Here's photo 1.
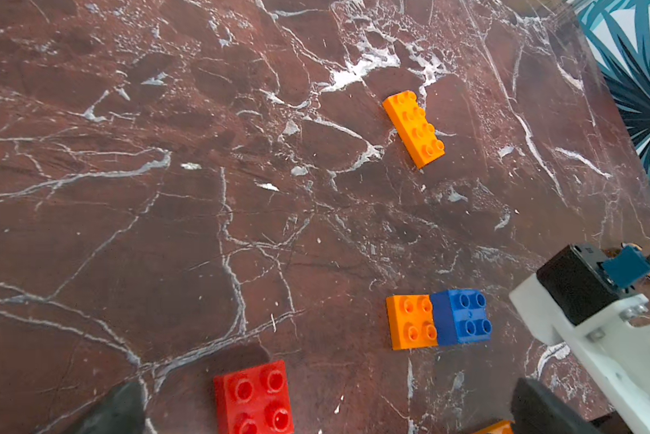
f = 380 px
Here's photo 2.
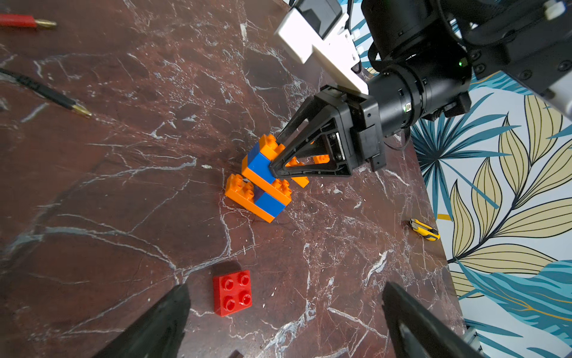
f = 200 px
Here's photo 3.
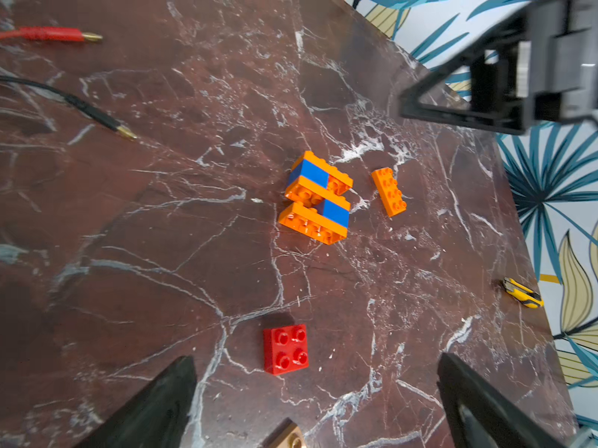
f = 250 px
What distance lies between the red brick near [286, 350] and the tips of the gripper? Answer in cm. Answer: 11.8 cm.
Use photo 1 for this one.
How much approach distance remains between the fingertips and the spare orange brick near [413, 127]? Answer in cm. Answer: 25.7 cm.
